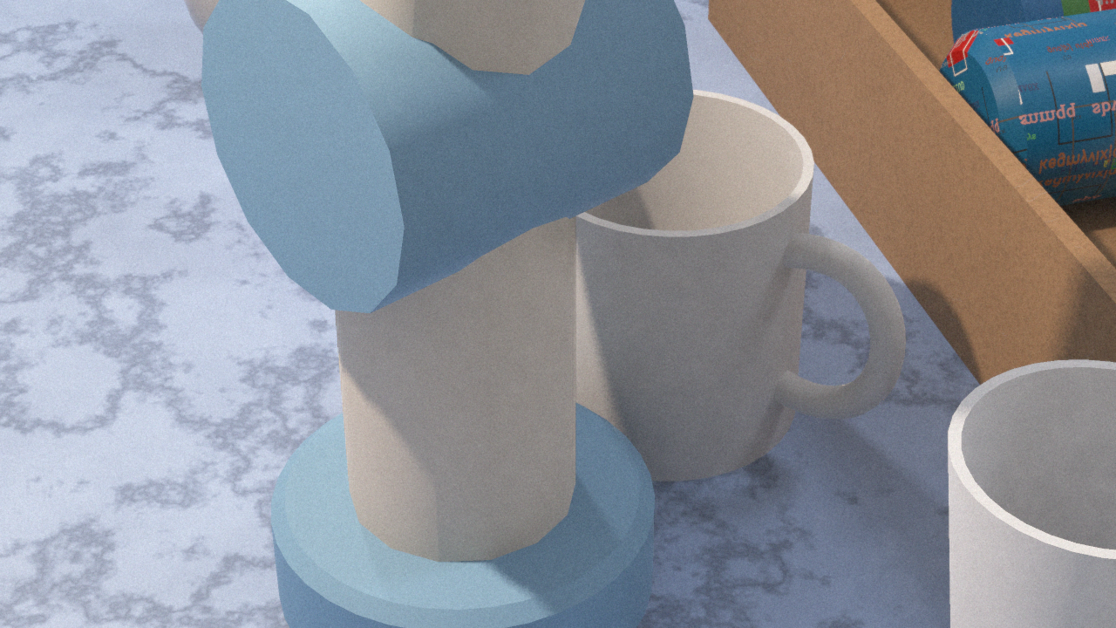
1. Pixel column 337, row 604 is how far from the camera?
Approx. 0.540 m
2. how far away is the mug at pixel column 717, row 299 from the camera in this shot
Approx. 0.591 m
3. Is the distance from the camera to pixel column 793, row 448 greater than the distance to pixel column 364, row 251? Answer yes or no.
Yes
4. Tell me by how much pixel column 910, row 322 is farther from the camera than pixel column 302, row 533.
Approx. 0.135 m
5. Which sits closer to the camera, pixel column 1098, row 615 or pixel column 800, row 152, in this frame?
Pixel column 1098, row 615
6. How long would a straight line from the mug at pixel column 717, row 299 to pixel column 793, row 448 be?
Approx. 0.070 m
